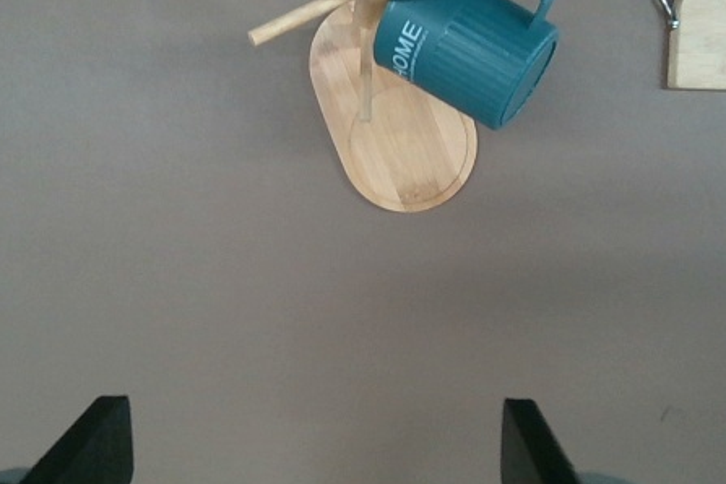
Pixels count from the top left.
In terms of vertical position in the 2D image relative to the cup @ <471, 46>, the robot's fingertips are further down.
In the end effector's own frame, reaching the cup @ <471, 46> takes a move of 8.0 cm to the right, 13.5 cm up and 23.1 cm forward.
